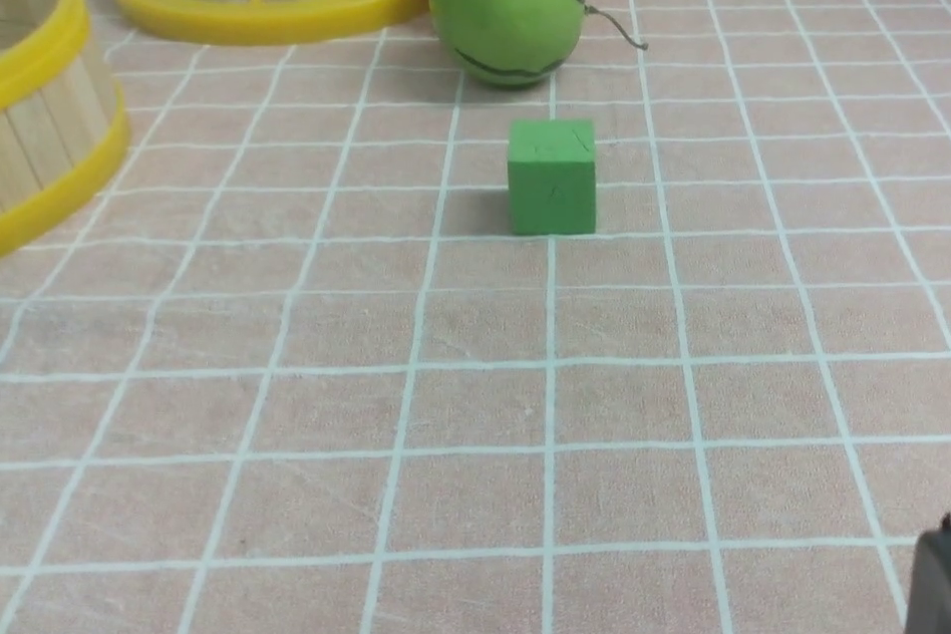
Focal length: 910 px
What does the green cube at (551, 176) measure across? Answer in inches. Looks like 1.4 in.
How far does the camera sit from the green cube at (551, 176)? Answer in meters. Depth: 0.368 m.
